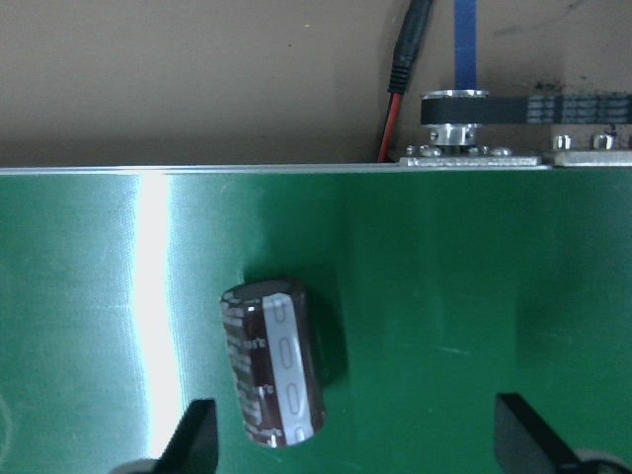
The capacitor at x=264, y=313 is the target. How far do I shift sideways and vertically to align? The offset is 30 mm left and 35 mm up.
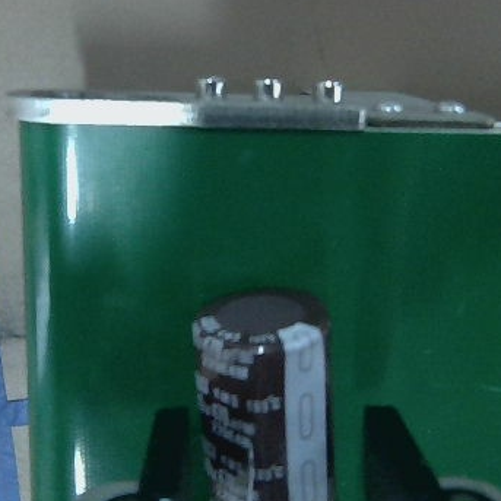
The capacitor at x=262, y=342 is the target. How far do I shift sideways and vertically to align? The offset is 4 mm left and 30 mm up.
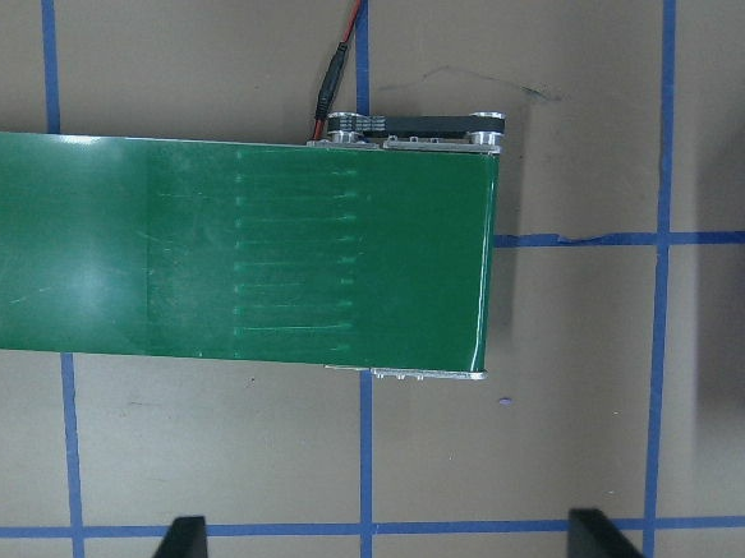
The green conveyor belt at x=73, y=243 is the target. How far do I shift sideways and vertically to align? The offset is 194 mm left and 79 mm up.
